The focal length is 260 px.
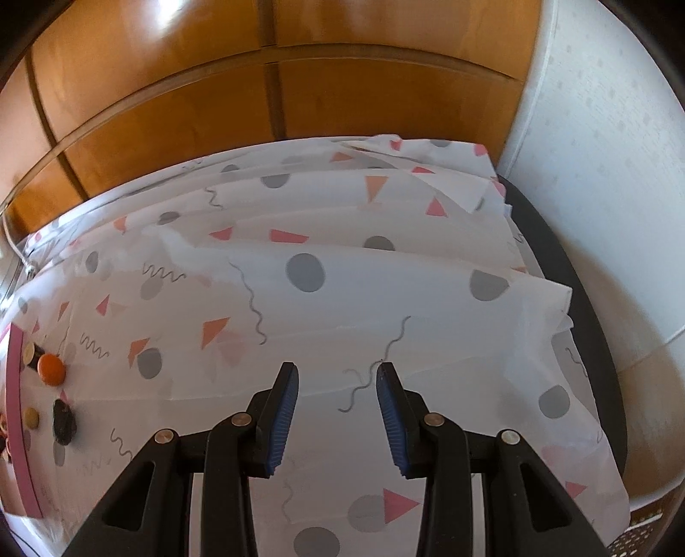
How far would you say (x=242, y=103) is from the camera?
260 mm

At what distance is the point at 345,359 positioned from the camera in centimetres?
19.0

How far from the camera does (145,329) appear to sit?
8.00 inches

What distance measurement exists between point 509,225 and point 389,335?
0.750ft

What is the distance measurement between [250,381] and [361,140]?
326mm

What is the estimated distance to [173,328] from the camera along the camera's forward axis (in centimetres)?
20.4

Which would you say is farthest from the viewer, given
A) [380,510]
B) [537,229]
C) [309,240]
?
[537,229]

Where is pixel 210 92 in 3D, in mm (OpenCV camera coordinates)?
(-164, -269, 234)

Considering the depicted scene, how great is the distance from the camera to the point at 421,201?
0.855 ft

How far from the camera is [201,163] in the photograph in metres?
0.31

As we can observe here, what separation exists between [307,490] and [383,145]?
367 mm

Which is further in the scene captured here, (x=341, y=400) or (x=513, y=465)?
(x=341, y=400)

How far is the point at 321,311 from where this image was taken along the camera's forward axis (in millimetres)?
204

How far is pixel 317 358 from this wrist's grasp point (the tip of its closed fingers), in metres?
0.06

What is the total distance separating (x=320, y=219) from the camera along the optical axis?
0.842ft

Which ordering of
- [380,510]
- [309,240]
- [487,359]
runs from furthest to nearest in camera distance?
[309,240] > [487,359] > [380,510]

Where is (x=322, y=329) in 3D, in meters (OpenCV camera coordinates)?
(-0.011, 0.024, 0.202)

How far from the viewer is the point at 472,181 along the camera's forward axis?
25.4 cm

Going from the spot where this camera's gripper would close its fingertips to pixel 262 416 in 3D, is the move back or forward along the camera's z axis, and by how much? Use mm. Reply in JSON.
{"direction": "back", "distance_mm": 50}

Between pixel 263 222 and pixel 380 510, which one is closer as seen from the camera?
pixel 380 510

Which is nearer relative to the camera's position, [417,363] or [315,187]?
[417,363]

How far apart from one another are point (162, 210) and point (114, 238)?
8.3 centimetres

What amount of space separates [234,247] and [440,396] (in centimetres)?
20.7

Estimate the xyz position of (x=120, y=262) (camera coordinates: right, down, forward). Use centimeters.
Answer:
(-26.7, -4.6, 24.3)

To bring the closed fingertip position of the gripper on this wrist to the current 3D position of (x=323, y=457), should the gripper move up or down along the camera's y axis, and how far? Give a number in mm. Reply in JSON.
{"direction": "down", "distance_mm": 71}

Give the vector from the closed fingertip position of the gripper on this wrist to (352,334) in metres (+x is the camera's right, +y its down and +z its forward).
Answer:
(0.011, -0.010, 0.069)

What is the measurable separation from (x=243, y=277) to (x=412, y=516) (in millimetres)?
232
